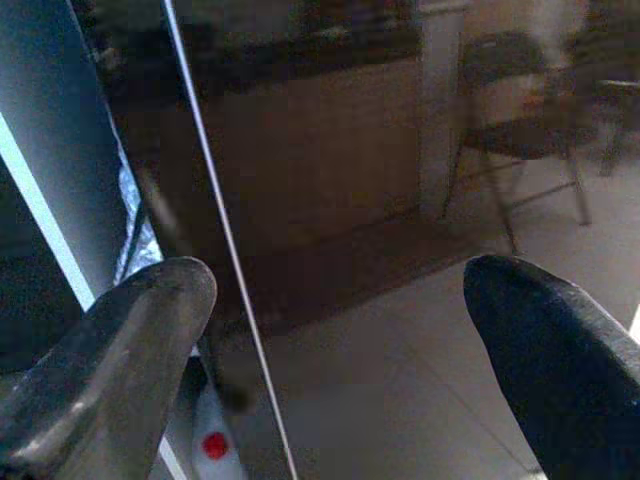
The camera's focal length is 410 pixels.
As for the surface at (173, 328) and the surface at (118, 254), the farther away is the surface at (118, 254).
The estimated depth of the surface at (155, 290) from the camera is 8 centimeters.
The depth at the surface at (467, 280) is 10 centimeters.
Taking depth into account, the surface at (581, 306) and the surface at (173, 328) are 7 centimeters apart.
